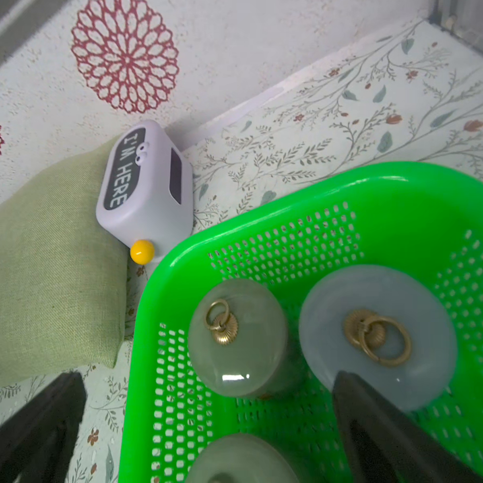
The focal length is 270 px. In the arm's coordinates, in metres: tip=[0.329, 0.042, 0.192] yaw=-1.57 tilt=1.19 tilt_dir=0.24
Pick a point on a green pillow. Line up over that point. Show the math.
Green pillow: at (30, 316)
Where the gripper would land: (321, 432)
Error right in the picture ≈ -0.293 m
Error up in the picture ≈ 0.110 m
Picture right, in the arm's axes = (cos(yaw), sin(yaw)) = (cos(-1.57), sin(-1.57)) = (0.001, -1.000)
Picture up, in the arm's axes = (-sin(yaw), cos(yaw)) = (1.000, 0.001)
Move = error right * picture right + error up * picture up = -0.293 * (0.001, -1.000) + 0.110 * (1.000, 0.001) = (0.110, 0.293) m
Goal = tip + move = (0.329, 0.042) + (0.110, 0.293) = (0.439, 0.335) m
Distance to move = sqrt(0.110^2 + 0.293^2) = 0.313 m
Already lined up (within 0.02 m)? 0.313 >= 0.02, so no
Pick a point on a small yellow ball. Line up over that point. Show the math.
Small yellow ball: at (143, 250)
Where the gripper would land: (321, 432)
Error right in the picture ≈ -0.161 m
Error up in the picture ≈ 0.178 m
Picture right, in the arm's axes = (cos(yaw), sin(yaw)) = (cos(-1.57), sin(-1.57)) = (0.001, -1.000)
Picture up, in the arm's axes = (-sin(yaw), cos(yaw)) = (1.000, 0.001)
Move = error right * picture right + error up * picture up = -0.161 * (0.001, -1.000) + 0.178 * (1.000, 0.001) = (0.178, 0.161) m
Goal = tip + move = (0.329, 0.042) + (0.178, 0.161) = (0.507, 0.203) m
Distance to move = sqrt(0.178^2 + 0.161^2) = 0.240 m
Already lined up (within 0.02 m)? 0.240 >= 0.02, so no
